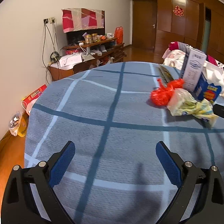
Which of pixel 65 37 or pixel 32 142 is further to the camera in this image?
pixel 65 37

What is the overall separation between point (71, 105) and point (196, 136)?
0.852 feet

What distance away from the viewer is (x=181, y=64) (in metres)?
0.557

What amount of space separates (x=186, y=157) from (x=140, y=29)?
402.3 centimetres

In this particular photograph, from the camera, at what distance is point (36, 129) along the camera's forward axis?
167 mm

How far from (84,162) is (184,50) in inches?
66.43

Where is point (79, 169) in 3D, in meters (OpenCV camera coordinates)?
(-0.047, 0.081, 0.128)

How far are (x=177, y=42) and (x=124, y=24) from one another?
2.228 meters

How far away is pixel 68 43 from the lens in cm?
113.2

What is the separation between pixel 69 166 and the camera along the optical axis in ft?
0.425

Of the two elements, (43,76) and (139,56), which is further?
(139,56)

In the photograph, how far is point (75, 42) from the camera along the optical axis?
1.209 metres

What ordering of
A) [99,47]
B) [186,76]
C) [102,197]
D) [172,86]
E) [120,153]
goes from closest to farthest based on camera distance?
[102,197] < [120,153] < [172,86] < [186,76] < [99,47]

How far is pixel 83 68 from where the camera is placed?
1127mm

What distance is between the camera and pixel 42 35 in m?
0.819

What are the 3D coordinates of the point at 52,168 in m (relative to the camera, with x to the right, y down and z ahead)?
(-0.045, 0.042, 0.062)

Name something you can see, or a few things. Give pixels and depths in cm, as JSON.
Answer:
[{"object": "cluttered wooden cabinet", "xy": [87, 51], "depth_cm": 113.0}, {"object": "wrapper", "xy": [189, 105], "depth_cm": 17.7}]

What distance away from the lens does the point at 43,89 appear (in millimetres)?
1075
